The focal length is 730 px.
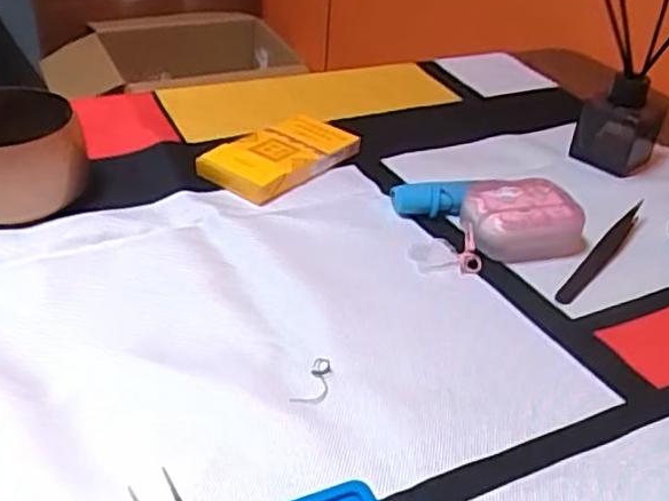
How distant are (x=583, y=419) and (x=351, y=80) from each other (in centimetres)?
39.2

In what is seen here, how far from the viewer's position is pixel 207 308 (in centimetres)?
36.6

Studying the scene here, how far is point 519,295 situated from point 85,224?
24.6cm

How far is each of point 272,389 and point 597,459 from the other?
0.456ft

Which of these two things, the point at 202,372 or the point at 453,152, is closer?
the point at 202,372

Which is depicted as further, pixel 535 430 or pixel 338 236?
pixel 338 236

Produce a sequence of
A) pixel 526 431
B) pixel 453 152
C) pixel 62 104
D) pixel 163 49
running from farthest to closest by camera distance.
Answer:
1. pixel 163 49
2. pixel 453 152
3. pixel 62 104
4. pixel 526 431

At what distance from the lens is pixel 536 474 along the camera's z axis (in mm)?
291

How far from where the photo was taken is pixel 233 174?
1.513 ft

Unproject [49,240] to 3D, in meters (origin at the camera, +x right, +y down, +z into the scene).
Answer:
(-0.157, -0.005, 0.403)

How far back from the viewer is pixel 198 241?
414 millimetres

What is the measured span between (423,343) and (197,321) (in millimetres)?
110

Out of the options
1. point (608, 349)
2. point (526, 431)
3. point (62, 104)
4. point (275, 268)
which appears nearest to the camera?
point (526, 431)

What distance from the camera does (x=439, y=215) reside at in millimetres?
450

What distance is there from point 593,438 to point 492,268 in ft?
0.41

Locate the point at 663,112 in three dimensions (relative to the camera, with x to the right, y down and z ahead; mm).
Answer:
(223, -94, 500)

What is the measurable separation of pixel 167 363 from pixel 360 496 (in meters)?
0.11

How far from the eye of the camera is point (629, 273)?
1.340 ft

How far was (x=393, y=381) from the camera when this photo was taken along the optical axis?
33.1 cm

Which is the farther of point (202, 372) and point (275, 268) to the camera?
point (275, 268)

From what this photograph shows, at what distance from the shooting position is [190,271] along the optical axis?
1.284ft

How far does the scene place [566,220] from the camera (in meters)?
0.42

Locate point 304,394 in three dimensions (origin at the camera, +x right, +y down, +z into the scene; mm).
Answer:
(-13, 63, 323)
